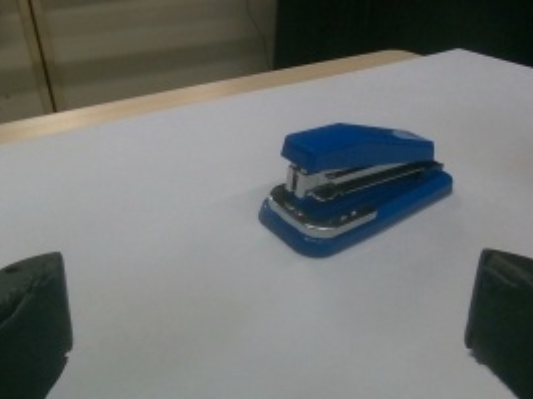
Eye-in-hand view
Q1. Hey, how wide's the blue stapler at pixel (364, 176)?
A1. ~6.8 cm

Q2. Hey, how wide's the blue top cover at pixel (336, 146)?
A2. ~2.4 cm

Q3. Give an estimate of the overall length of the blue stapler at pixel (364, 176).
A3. ~11.4 cm

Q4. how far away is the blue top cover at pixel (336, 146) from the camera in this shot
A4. ~22.8 cm

